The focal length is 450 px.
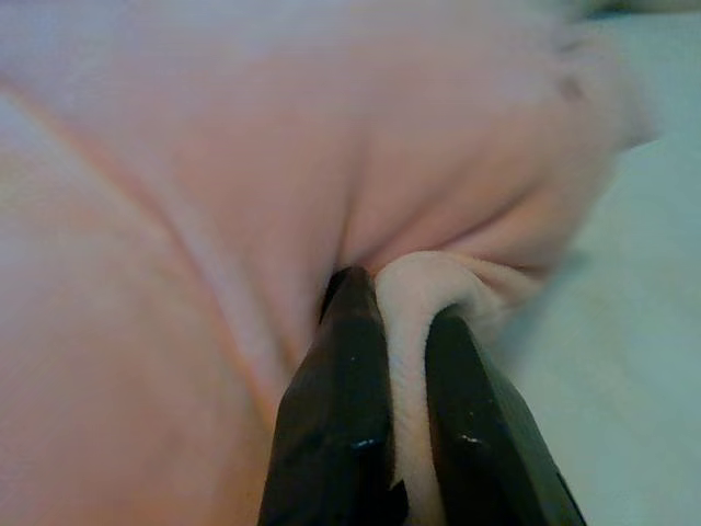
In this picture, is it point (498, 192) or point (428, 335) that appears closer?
point (428, 335)

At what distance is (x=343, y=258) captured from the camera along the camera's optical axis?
0.095 meters

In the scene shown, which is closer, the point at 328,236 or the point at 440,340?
the point at 440,340

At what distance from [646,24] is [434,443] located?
1.073 m

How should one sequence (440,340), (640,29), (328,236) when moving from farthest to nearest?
1. (640,29)
2. (328,236)
3. (440,340)

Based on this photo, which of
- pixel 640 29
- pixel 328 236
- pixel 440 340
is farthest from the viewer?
pixel 640 29

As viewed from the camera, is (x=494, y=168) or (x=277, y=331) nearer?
(x=277, y=331)

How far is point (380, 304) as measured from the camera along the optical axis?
80 millimetres

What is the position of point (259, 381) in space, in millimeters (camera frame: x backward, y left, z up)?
(-84, 17, -23)

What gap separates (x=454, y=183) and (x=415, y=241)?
0.018 m

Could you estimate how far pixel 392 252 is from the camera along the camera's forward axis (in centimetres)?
10.0

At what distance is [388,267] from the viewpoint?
0.288 feet

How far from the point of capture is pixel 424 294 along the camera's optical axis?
80 mm

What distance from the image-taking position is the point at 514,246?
0.119m

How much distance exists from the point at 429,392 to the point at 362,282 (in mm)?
27

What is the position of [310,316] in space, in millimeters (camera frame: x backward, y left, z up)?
(-89, 8, -11)

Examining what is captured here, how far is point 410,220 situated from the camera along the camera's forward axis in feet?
0.339

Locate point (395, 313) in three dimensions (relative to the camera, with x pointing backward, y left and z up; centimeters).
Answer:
(-7.6, -0.8, -0.9)

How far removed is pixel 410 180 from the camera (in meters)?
0.105

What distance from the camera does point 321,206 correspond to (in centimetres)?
9.7

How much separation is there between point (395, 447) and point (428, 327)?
0.021 m
